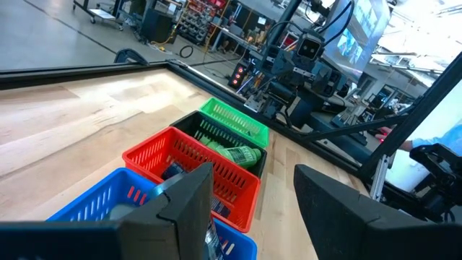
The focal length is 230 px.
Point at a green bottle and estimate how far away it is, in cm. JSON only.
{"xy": [244, 155], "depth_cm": 36.6}
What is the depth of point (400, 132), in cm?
65.9
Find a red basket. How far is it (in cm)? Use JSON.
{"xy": [170, 146], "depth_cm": 34.1}
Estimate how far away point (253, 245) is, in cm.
22.1
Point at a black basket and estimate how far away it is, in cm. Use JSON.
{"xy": [198, 125], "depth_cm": 43.5}
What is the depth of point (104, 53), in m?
2.450
